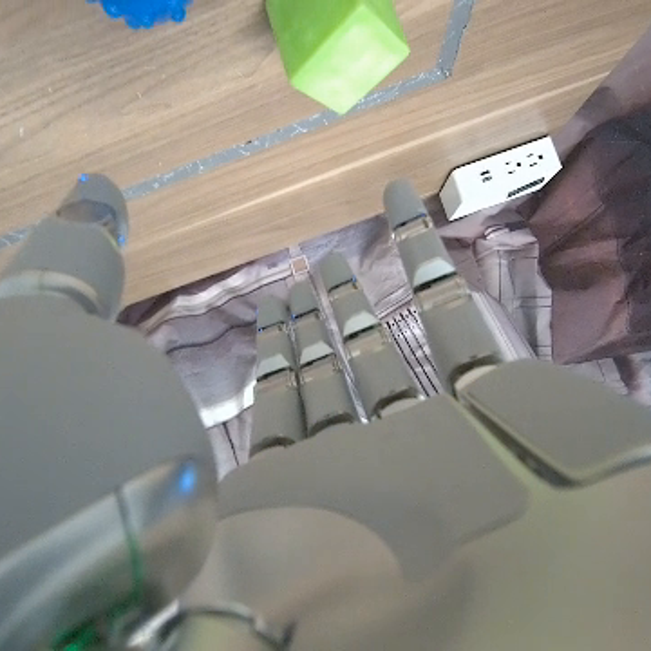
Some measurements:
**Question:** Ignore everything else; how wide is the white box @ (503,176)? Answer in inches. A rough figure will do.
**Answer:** 3 in.

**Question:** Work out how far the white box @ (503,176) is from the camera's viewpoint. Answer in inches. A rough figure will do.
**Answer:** 21 in.

